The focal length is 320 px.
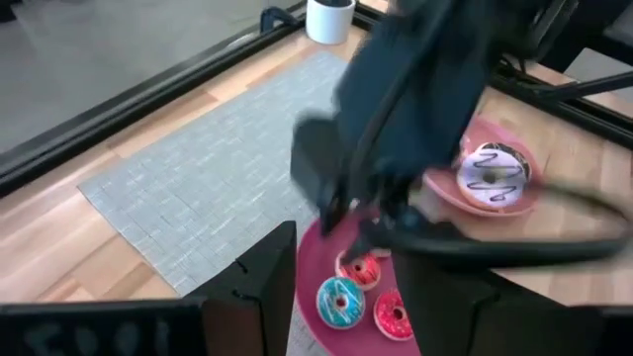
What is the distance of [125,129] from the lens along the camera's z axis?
18.69 inches

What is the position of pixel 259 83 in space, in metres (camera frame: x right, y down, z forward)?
(-0.110, -0.181, 0.592)

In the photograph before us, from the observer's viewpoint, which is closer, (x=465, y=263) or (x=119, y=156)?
(x=465, y=263)

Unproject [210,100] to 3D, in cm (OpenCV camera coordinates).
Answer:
(-18.5, -13.7, 54.2)

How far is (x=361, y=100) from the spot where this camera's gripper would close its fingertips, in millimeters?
84

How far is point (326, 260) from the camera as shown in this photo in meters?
0.396

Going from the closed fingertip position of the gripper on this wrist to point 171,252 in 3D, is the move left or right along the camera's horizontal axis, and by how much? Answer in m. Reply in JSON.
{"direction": "left", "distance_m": 0.185}

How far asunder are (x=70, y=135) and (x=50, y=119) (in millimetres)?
1702

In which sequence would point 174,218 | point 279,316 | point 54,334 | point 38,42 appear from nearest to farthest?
1. point 54,334
2. point 279,316
3. point 174,218
4. point 38,42

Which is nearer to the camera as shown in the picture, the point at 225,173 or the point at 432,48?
the point at 432,48

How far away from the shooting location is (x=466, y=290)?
0.066m

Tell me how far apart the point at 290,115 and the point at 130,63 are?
2.029m

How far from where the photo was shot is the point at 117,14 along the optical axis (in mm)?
2342

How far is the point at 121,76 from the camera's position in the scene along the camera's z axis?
6.506 ft

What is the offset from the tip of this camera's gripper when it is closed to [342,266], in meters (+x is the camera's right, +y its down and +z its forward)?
(0.017, 0.079, 0.260)

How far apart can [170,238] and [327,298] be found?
0.665 feet

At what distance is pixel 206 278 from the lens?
36.8 cm

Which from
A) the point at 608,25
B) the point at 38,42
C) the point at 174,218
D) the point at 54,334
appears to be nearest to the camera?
the point at 54,334

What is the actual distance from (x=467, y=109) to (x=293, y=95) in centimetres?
46.7

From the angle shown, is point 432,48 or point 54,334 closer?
point 54,334

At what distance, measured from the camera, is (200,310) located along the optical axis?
0.035 meters

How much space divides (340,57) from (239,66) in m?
0.218

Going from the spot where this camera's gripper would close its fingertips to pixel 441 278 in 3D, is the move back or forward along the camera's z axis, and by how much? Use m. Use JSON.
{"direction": "back", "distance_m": 0.038}

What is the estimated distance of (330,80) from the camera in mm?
633

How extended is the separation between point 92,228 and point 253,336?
0.422 metres

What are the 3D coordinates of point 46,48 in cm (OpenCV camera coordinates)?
(-171.7, -83.5, 200.0)

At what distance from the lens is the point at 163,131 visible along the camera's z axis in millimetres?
484
